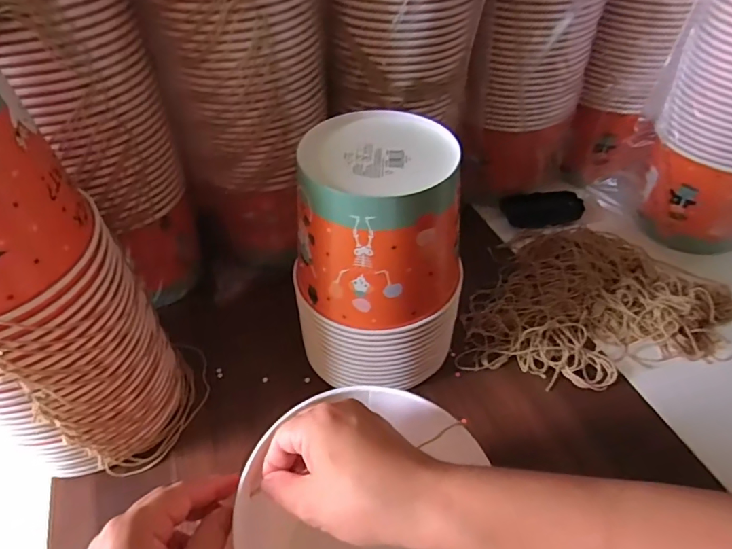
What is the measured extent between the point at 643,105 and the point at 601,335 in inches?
11.49

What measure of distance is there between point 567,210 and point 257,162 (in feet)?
1.47

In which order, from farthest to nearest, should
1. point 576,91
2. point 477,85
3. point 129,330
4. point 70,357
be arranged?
point 576,91, point 477,85, point 129,330, point 70,357

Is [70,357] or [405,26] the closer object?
[70,357]

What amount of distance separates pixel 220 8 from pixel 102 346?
11.54 inches

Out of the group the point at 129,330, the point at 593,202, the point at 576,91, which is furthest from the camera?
the point at 593,202

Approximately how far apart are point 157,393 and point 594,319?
1.550 feet

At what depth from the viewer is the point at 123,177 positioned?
1.532 ft

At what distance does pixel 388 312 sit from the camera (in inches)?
16.36

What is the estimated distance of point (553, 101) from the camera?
0.60 metres

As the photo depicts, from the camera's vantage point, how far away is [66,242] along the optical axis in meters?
0.33

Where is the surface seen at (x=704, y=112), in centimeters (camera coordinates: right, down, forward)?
(37.5, -17.9, 54.0)

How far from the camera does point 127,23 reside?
41.9cm

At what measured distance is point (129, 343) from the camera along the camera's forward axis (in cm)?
41.6

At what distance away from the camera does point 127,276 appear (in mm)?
414

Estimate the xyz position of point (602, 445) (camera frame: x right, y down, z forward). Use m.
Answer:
(0.233, 0.168, 0.475)

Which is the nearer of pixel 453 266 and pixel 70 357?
pixel 70 357

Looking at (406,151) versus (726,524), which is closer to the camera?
(726,524)

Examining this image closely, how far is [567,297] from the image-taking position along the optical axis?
0.56 m

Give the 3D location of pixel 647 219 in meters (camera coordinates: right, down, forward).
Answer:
(0.387, -0.076, 0.668)

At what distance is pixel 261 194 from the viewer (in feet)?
1.77

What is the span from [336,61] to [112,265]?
305 mm

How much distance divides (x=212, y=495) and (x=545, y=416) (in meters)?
0.34
